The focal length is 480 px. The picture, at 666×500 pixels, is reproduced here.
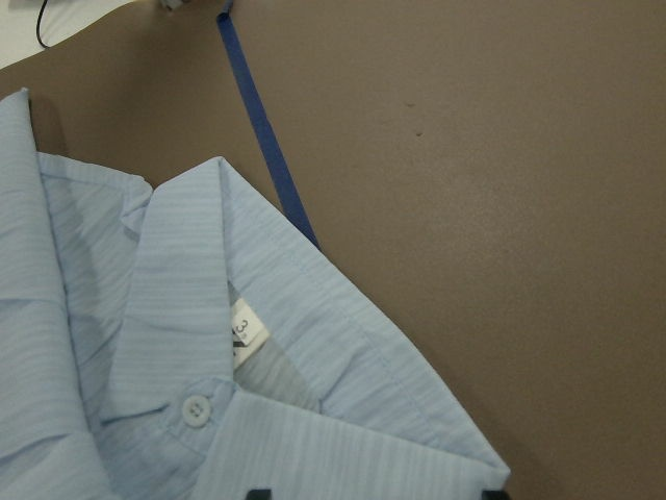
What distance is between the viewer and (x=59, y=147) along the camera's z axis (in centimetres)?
30.4

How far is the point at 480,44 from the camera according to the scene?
0.27 metres

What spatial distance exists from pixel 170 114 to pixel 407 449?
0.24 metres

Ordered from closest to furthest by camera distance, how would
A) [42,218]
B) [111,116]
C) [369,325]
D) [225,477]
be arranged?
[225,477], [369,325], [42,218], [111,116]

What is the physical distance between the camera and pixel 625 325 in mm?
183

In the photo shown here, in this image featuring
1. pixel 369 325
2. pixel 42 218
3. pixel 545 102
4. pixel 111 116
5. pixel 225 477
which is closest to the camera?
pixel 225 477

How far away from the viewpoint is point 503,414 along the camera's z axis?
177 mm

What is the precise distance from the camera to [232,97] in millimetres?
292

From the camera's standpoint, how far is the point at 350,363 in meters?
0.20

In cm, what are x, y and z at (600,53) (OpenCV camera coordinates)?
(13.8, -10.1, 24.9)

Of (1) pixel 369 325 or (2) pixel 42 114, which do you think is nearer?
(1) pixel 369 325

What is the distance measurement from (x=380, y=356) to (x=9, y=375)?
177mm

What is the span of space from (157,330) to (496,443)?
0.504 ft

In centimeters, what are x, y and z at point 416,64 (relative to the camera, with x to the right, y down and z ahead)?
(4.7, -10.5, 27.3)

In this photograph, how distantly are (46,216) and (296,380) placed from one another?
0.596 ft

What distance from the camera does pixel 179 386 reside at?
0.21 m

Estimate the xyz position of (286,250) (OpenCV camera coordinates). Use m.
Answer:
(-0.023, 0.001, 0.231)

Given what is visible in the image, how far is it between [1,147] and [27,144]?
0.01 metres

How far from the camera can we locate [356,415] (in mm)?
186

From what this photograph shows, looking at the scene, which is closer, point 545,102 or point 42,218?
point 545,102

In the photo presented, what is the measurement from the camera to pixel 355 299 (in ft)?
0.69

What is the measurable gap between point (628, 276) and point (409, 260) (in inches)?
3.42

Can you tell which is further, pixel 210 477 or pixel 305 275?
pixel 305 275
